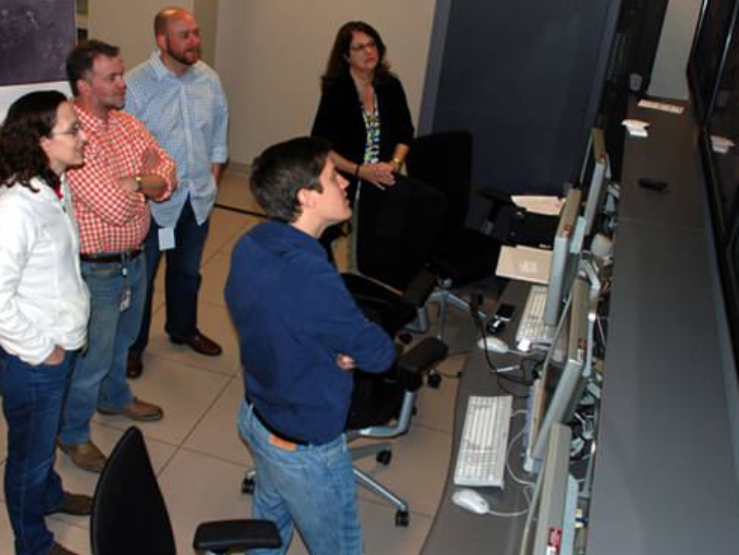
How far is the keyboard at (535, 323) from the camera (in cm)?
312.0
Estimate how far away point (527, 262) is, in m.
3.34
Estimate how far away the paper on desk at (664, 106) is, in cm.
449.0
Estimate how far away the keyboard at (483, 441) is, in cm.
253.9
